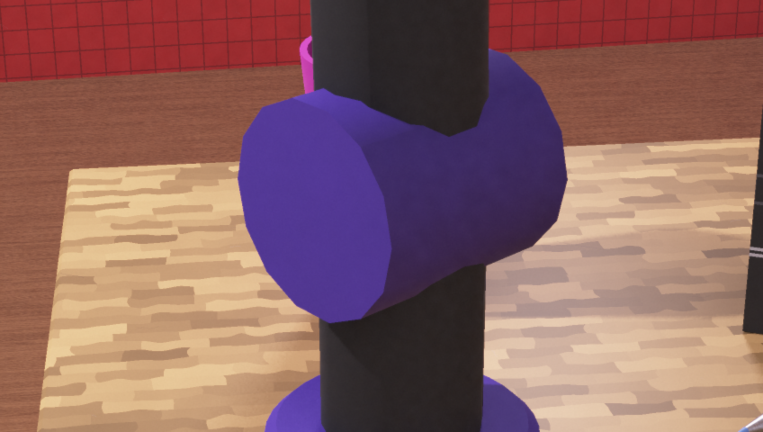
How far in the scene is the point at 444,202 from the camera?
1.671 feet

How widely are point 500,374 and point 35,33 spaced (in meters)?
3.185

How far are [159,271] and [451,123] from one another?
28.5 cm

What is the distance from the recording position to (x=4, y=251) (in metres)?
2.954

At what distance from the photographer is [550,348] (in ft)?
2.294

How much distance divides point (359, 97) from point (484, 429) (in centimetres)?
13.0

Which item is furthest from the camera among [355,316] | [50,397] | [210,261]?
[210,261]

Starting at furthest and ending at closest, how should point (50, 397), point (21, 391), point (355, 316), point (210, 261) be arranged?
1. point (21, 391)
2. point (210, 261)
3. point (50, 397)
4. point (355, 316)

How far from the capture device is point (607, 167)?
0.878m

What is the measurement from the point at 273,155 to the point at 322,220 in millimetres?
27

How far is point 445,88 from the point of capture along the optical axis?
1.668 feet

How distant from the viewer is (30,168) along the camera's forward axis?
3.300 metres

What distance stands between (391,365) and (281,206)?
0.200 feet

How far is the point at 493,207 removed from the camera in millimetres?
523

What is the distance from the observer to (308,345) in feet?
2.306

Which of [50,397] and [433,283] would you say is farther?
[50,397]

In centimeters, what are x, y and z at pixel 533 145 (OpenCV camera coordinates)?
(4.7, -2.2, 53.3)

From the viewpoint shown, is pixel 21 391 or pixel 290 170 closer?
pixel 290 170

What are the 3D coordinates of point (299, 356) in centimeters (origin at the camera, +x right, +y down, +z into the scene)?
(-3.3, 5.6, 69.4)

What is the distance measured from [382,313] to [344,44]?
8.6 centimetres

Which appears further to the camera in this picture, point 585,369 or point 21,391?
point 21,391

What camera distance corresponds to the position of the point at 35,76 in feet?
12.361

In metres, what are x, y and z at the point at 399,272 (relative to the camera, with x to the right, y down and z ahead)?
(0.005, 0.016, 0.506)
